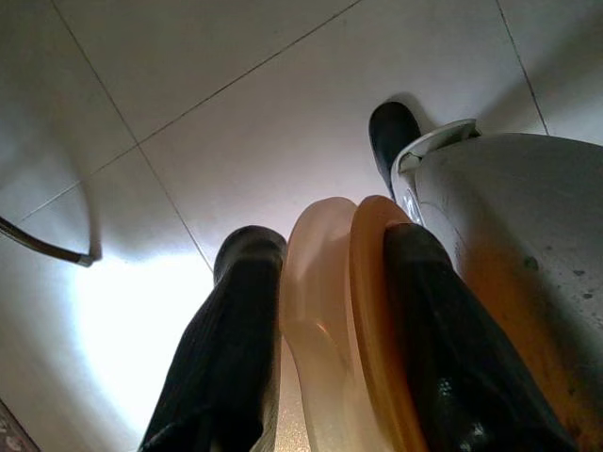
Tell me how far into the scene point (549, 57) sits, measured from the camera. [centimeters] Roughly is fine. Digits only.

49

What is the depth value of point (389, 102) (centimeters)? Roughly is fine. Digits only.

54

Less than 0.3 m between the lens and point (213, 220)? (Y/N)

N

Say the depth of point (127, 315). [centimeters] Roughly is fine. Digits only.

73

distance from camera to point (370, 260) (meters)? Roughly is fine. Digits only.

0.08

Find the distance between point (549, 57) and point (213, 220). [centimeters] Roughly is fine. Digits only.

54

